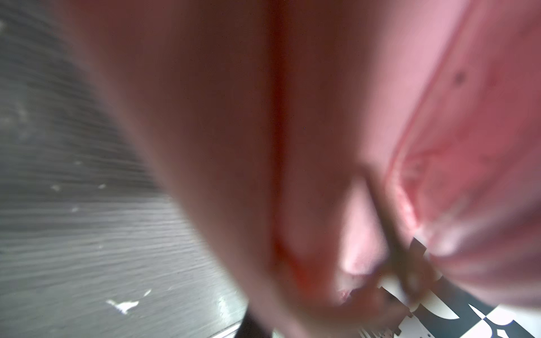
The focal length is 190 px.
Query: Looking at this photo, what's the depth of the point at column 155, row 233?
Result: 3.5 inches.
Query: Could you estimate how far the point at column 50, row 237 is from the camera?
Result: 2.6 inches.
Query: Farther one, the point at column 77, row 322 or the point at column 116, row 150?
Result: The point at column 77, row 322.
Query: Tell me the distance from the camera to the point at column 97, row 241.
Result: 3.0 inches.
Query: Can you tell how far the point at column 50, row 233 is from the camera?
Result: 2.5 inches.
Query: Quick one: depth of the point at column 120, row 298?
Result: 3.8 inches.
